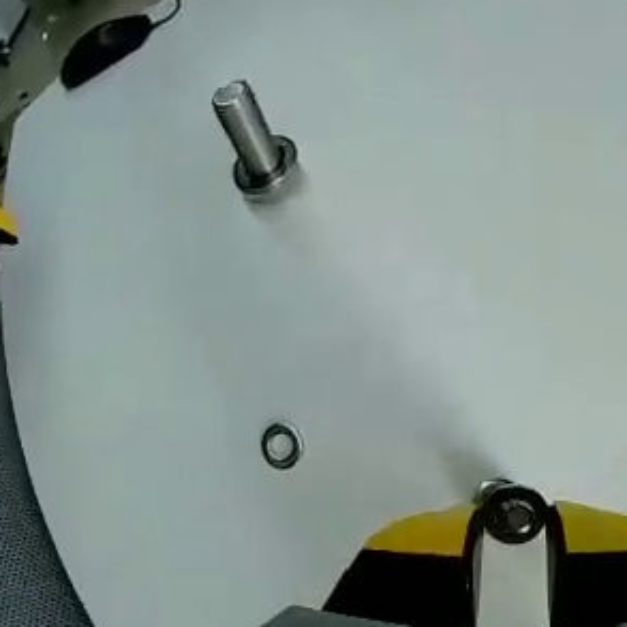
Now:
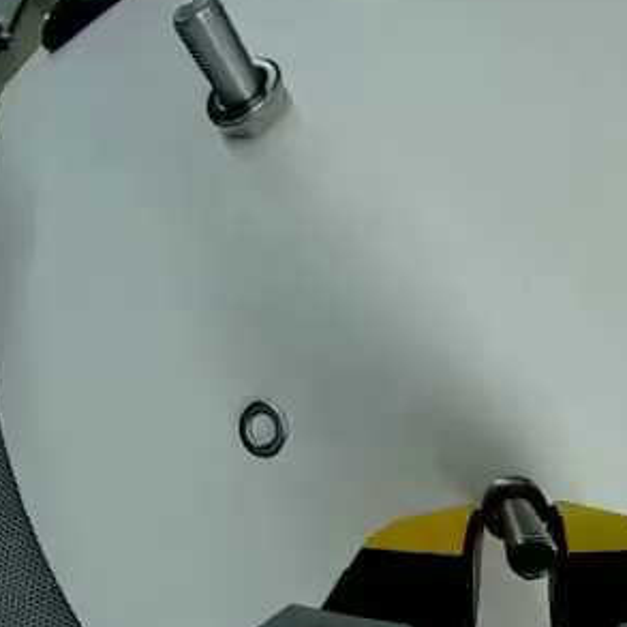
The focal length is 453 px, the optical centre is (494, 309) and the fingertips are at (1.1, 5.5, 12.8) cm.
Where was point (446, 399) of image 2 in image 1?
[438, 420]
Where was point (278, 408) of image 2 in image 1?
[295, 429]
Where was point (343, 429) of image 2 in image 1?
[351, 444]
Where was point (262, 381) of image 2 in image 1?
[278, 405]
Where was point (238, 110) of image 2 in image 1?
[261, 180]
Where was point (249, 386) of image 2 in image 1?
[267, 410]
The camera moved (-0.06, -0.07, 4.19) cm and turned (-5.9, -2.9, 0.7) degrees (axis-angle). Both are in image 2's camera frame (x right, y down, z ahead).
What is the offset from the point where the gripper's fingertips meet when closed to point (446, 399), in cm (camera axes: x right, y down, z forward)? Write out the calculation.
Same point in image 1: (438, 420)
Lens distortion: too large to triangulate
Depth ≈ 14.3 cm
Right of the camera = (x − centre x) × depth / focal length = (446 − 494) × 14.3 / 453 = -1.5 cm
Down from the camera = (y − centre y) × depth / focal length = (399 − 309) × 14.3 / 453 = 2.8 cm
Offset = (right, down, depth) − fingertips = (-1.5, 2.8, 14.3) − (1.1, 5.5, 12.8) = (-2.6, -2.7, 1.5) cm
Would closing now pinch that exact spot? no
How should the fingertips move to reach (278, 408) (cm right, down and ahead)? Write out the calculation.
Same point in image 1: (295, 429)
Lens distortion: noticeable, but triangulation still works here
With the camera's turn undone = (295, 429) rotated by (5.9, 2.9, -0.7) degrees = (327, 381)
Parallax in x = 327 − 278 = 49 px
Pixels from centre = 327 − 494 = -167 px
Depth = (focal length × move right − pixels from centre × move ahead) / parallax = (453 × (-0.06) − (-167) × 4.19) / 49 = (-27.18 − (-699.73)) / 49 = 672.55 / 49 = 13.7 cm
Right of the camera ≈ -7.3 cm
Down from the camera ≈ 3.3 cm
Offset = (right, down, depth) − fingertips = (-7.3, 3.3, 13.7) − (1.1, 5.5, 12.8) = (-8.4, -2.2, 0.9) cm
Would closing now pinch that exact spot? no
